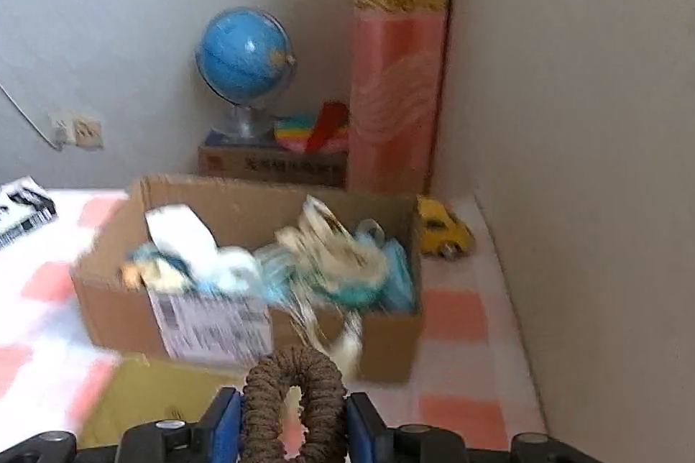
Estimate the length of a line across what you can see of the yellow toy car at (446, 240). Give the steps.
Physical span ≈ 4.7 cm
Edges: (444, 206), (448, 259)
Apparent span = sqrt((448 - 444)^2 + (259 - 206)^2) = 53 px
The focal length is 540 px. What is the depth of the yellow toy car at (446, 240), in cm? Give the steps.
Depth = focal length * physical span / apparent span = 540 * 4.7 / 53 = 47.9 cm
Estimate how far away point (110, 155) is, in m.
1.407
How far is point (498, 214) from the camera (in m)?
0.486
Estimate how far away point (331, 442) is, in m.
0.127
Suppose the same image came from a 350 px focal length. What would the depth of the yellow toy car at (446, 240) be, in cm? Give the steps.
Depth = focal length * physical span / apparent span = 350 * 4.7 / 53 = 31.0 cm
